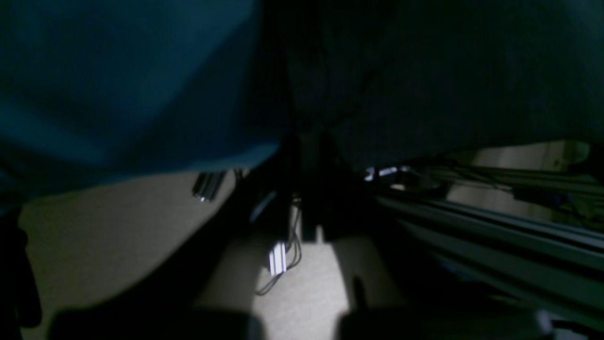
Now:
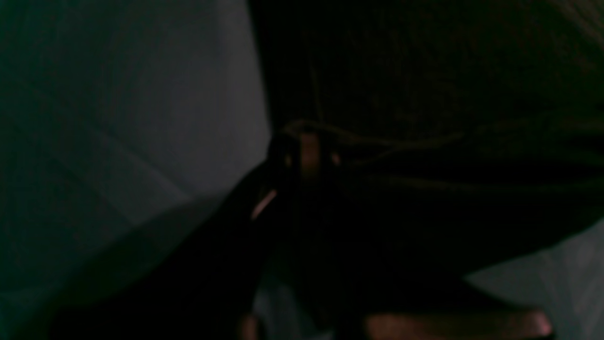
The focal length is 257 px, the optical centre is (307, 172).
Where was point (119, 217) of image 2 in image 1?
out of view
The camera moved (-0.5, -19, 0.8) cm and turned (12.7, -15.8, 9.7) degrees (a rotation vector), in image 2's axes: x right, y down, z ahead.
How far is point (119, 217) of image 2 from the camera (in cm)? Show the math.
Match in image 1: out of view, so can't triangulate
Estimated depth ≈ 13.6 cm
